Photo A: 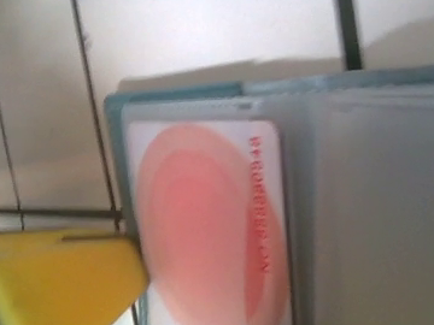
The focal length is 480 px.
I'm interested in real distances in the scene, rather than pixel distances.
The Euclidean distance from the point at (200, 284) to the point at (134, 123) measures 4.5 centimeters.
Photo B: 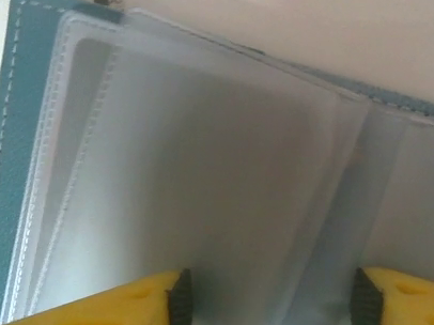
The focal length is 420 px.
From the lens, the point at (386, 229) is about 8.5 centimeters away.
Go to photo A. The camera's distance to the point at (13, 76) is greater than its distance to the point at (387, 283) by 13.8 centimeters.
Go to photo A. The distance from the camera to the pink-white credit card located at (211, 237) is 10.5 centimeters.
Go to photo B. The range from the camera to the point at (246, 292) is 9.7 centimeters.
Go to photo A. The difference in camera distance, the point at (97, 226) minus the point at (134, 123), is 4.7 centimeters.
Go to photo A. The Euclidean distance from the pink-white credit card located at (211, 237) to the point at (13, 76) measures 14.6 centimeters.
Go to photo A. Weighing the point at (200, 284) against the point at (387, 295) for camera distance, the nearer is the point at (387, 295).
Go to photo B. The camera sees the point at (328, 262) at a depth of 8.9 centimeters.
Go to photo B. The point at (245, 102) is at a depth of 9.3 centimeters.
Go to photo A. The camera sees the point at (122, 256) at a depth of 12.9 centimeters.
